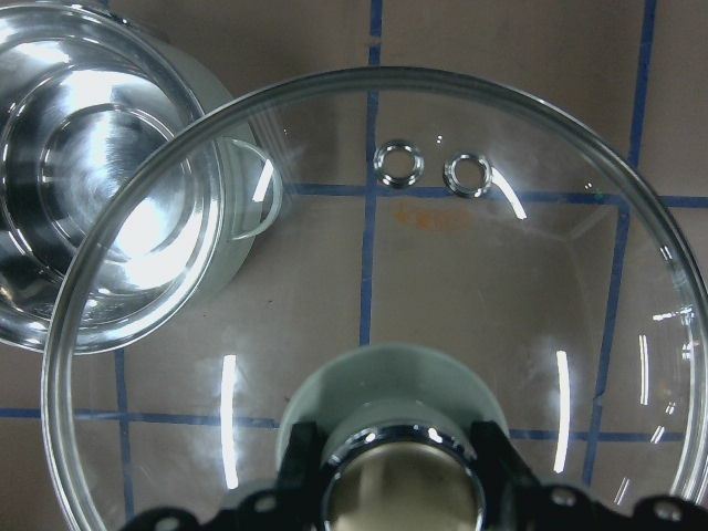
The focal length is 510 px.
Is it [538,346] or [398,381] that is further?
[538,346]

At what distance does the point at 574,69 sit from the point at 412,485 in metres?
0.427

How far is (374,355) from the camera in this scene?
15.2 cm

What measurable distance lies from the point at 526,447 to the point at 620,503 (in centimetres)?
9.6

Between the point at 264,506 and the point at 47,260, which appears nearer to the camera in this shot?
the point at 264,506

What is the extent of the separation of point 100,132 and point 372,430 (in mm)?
402

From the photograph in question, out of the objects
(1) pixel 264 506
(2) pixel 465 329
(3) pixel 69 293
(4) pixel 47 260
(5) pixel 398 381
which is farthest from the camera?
(2) pixel 465 329

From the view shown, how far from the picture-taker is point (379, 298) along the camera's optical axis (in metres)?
0.480

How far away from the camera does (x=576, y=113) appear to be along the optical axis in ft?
1.480

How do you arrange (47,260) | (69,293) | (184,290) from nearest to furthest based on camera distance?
(69,293) < (184,290) < (47,260)

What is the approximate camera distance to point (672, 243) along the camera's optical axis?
0.181 m

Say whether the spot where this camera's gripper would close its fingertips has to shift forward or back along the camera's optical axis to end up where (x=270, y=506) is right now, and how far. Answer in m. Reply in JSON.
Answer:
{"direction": "back", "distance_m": 0.051}

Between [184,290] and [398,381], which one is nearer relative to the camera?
[398,381]

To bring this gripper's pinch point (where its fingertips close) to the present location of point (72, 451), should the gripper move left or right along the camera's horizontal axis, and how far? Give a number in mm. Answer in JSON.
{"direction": "left", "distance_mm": 114}

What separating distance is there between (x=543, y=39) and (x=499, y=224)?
0.584 feet

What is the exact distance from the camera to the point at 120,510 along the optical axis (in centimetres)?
19.2

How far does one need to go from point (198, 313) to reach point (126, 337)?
5.5 cm

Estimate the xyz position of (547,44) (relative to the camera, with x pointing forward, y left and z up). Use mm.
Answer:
(442, -161, 188)

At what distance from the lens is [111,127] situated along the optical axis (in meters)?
0.427

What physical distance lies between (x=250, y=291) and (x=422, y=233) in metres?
0.169

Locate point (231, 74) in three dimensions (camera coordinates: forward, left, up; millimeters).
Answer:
(456, 115, 167)

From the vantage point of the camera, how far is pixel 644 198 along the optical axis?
0.180m

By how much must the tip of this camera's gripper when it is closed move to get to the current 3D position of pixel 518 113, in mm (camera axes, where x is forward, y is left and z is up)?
(23, -45, 113)

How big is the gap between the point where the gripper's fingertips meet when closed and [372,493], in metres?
0.037

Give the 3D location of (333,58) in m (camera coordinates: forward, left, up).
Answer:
(0.450, 0.024, 0.180)

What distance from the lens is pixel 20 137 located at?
1.379ft

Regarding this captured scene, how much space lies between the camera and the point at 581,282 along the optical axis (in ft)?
1.618
